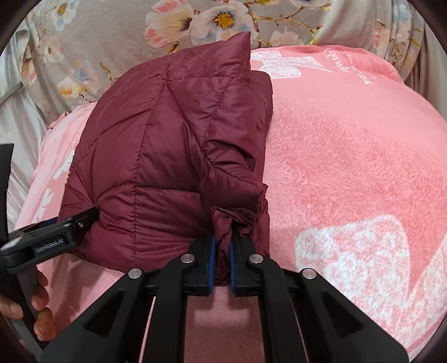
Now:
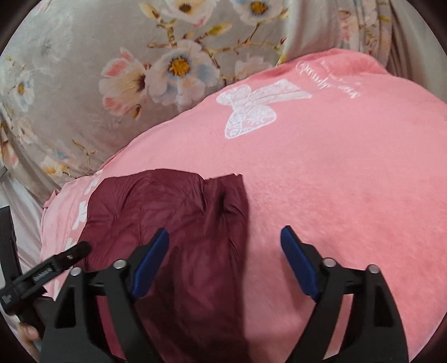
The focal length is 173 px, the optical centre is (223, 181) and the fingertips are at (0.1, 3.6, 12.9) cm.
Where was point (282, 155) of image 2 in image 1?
[302, 94]
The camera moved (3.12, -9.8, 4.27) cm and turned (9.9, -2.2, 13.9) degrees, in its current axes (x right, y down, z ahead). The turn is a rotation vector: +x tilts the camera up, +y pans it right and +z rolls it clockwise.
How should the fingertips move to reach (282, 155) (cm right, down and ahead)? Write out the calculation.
Match in image 1: (302, 94)
Lens distortion: too large to triangulate
Estimated depth ≈ 22.1 cm
Right of the camera ≈ 7.9 cm
Down from the camera ≈ -3.4 cm
From the fingertips = (right, down, depth) - fingertips = (7.9, -3.4, 22.1) - (0.1, 3.6, 12.9) = (7.8, -7.0, 9.2) cm
Would the fingertips close on that exact spot? no
